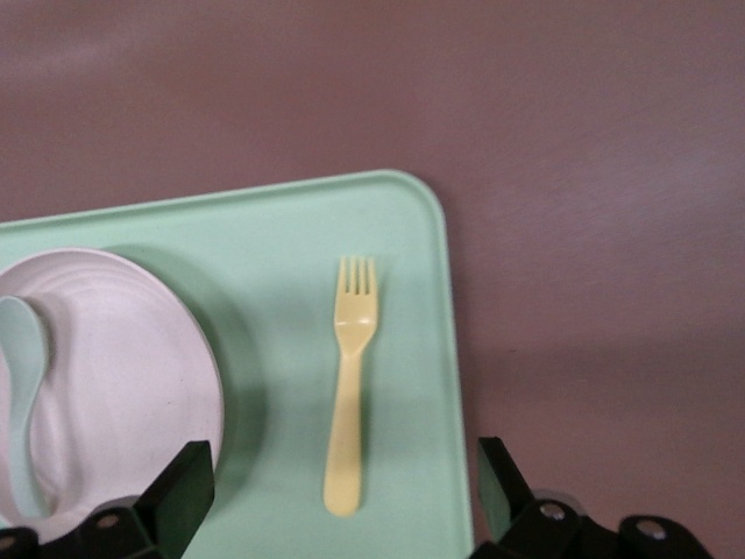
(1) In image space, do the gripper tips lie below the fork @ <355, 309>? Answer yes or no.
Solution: Yes
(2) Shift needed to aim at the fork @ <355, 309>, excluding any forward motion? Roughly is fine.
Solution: Right 0.00 m, then up 0.03 m
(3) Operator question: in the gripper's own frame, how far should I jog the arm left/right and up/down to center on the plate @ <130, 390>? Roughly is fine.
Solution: Left 0.15 m, then down 0.03 m
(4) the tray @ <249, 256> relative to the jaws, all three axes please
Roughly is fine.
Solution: Left 0.07 m, then up 0.06 m, then forward 0.12 m
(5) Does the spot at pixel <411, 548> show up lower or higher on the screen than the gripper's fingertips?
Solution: Lower
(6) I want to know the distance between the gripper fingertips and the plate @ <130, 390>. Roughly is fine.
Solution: About 0.20 m
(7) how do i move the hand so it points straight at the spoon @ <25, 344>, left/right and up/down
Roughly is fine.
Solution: Left 0.21 m, then up 0.01 m
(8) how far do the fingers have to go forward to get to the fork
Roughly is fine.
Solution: About 0.10 m
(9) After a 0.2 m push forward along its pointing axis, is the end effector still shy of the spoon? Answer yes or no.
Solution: No
